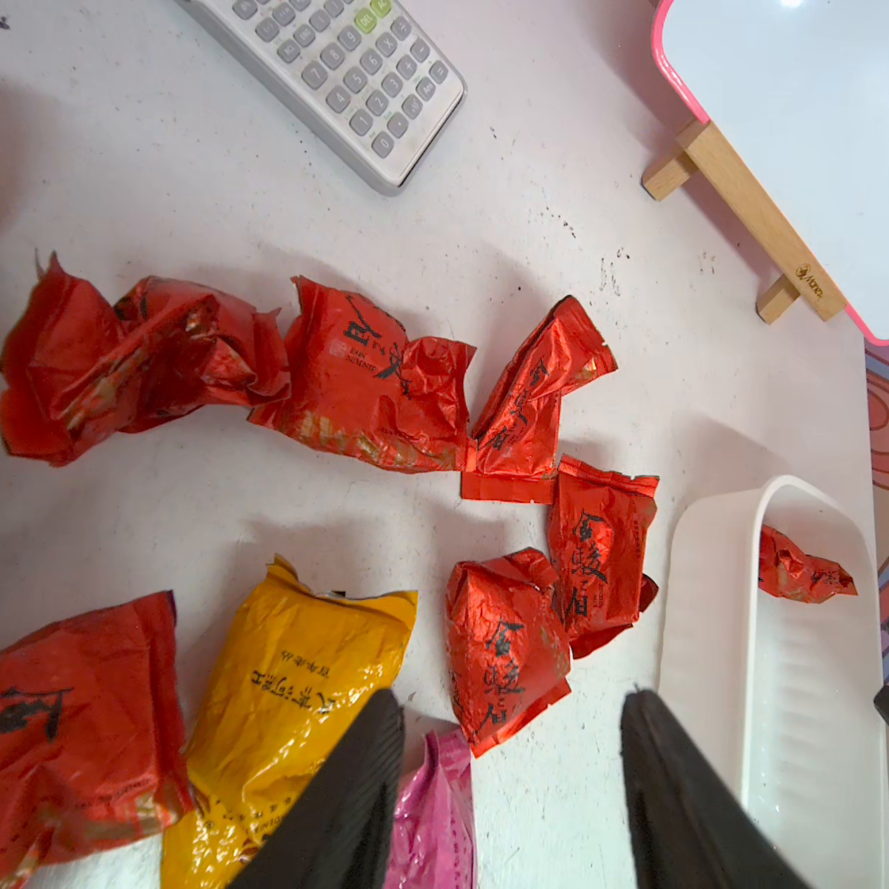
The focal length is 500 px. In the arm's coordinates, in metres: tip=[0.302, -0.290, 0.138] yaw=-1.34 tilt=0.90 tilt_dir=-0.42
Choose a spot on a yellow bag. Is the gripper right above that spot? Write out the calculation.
Yellow bag: pixel (313, 653)
Spot straight below the gripper: (350, 649)
Error right in the image ≈ -0.010 m
Error up in the image ≈ -0.001 m
Image right, in the arm's axes = (cos(yaw), sin(yaw)) = (cos(-1.34), sin(-1.34)) = (0.229, -0.973)
Image up, in the arm's axes = (-sin(yaw), cos(yaw)) = (0.973, 0.229)
Move = error right × image right + error up × image up = -0.010 × (0.229, -0.973) + (-0.001) × (0.973, 0.229) = (-0.003, 0.010) m
Target = tip + move = (0.302, -0.290) + (-0.003, 0.010) = (0.299, -0.280) m
Length of the move = √((-0.003)² + 0.010²) = 0.010 m
Lined up (within 0.02 m)? 0.010 < 0.02, so yes
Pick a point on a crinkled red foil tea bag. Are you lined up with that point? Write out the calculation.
Crinkled red foil tea bag: pixel (510, 661)
Spot straight below the gripper: (350, 649)
Error right in the image ≈ 0.066 m
Error up in the image ≈ -0.012 m
Image right, in the arm's axes = (cos(yaw), sin(yaw)) = (cos(-1.34), sin(-1.34)) = (0.229, -0.973)
Image up, in the arm's axes = (-sin(yaw), cos(yaw)) = (0.973, 0.229)
Move = error right × image right + error up × image up = 0.066 × (0.229, -0.973) + (-0.012) × (0.973, 0.229) = (0.003, -0.067) m
Target = tip + move = (0.302, -0.290) + (0.003, -0.067) = (0.305, -0.357) m
Length of the move = √(0.003² + (-0.067)²) = 0.067 m
Lined up (within 0.02 m)? 0.067 ≥ 0.02, so no
